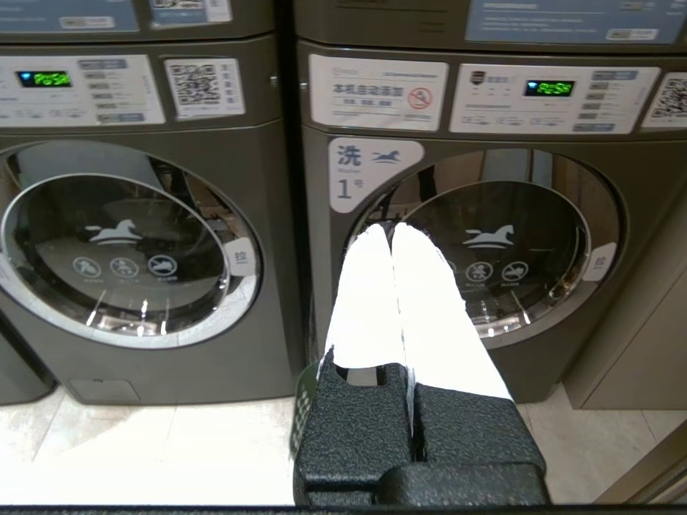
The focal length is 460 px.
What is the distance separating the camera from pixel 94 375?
1229 mm

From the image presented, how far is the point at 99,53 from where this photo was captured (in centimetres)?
65.1

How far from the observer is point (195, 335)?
110.9 centimetres

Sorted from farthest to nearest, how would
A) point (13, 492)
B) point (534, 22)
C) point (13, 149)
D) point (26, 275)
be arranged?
point (13, 492) → point (26, 275) → point (13, 149) → point (534, 22)

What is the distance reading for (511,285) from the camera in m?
0.999

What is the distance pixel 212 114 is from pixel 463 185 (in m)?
0.430

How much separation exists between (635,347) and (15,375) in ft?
5.277

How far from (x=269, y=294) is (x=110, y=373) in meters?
0.520

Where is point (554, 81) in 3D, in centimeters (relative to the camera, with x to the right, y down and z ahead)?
(30.3, -25.2, 66.3)

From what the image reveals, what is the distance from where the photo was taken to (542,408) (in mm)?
1355

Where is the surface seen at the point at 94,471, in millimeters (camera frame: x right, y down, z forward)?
(-653, 560, 1226)

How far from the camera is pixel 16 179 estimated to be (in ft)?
2.625

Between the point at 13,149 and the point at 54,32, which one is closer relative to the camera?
the point at 54,32

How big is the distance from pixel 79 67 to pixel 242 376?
2.785 feet

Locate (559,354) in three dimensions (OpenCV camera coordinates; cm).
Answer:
(55.2, 24.8, 117.8)

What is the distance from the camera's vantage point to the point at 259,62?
0.691 m

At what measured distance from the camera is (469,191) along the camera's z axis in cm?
82.3

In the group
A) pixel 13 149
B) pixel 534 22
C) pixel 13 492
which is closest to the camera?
pixel 534 22

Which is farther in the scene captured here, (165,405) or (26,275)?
(165,405)

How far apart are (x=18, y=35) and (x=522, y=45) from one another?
0.676m

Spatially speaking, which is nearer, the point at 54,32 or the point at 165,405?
the point at 54,32

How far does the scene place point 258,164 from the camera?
808 mm

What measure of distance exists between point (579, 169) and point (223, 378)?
3.240ft
